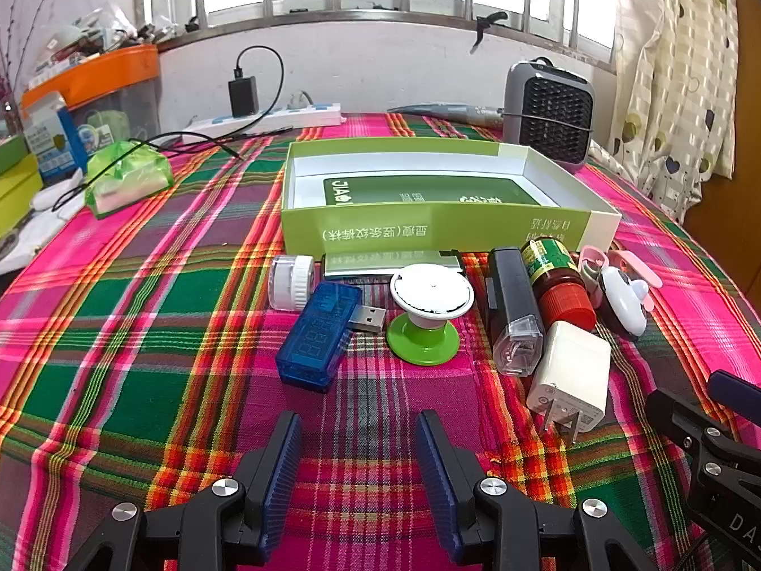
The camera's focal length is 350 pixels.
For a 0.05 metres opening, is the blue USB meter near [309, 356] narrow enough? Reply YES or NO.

YES

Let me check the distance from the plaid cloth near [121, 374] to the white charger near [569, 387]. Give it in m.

0.20 metres

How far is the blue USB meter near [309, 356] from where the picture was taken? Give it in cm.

13 centimetres

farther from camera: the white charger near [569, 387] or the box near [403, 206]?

the box

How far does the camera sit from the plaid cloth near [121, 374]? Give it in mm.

144 millimetres

